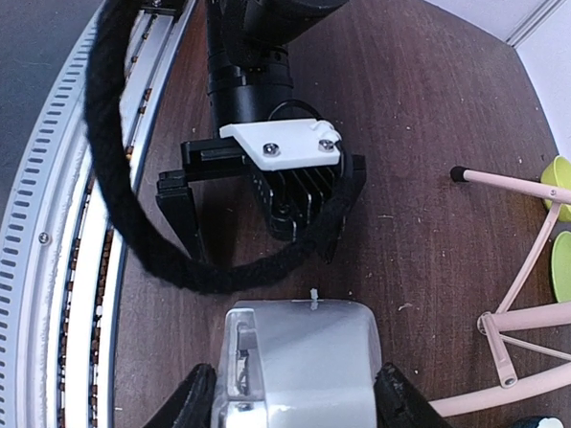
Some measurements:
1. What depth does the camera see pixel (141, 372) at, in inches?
roughly 8.8 in
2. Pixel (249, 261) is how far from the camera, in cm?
roughly 27.4 cm
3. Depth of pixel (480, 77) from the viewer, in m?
roughly 0.477 m
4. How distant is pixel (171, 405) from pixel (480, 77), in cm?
roughly 63.1 cm
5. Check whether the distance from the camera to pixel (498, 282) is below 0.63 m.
yes
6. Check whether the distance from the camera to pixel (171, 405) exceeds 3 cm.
yes
